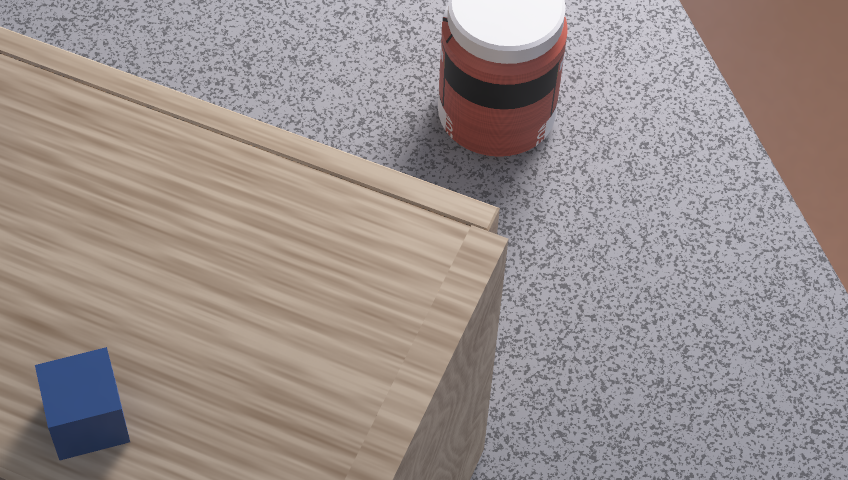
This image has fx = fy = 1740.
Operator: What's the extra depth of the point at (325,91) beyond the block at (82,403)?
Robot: 15.2 inches
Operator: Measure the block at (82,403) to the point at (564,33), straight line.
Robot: 16.4 inches
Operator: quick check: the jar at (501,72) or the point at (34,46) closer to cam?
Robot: the point at (34,46)
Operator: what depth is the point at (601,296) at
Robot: 39.3 inches
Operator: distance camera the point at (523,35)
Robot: 38.2 inches
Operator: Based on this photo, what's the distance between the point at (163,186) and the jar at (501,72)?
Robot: 10.4 inches
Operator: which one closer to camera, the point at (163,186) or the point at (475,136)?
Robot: the point at (163,186)
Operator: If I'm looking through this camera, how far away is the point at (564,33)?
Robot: 39.2 inches
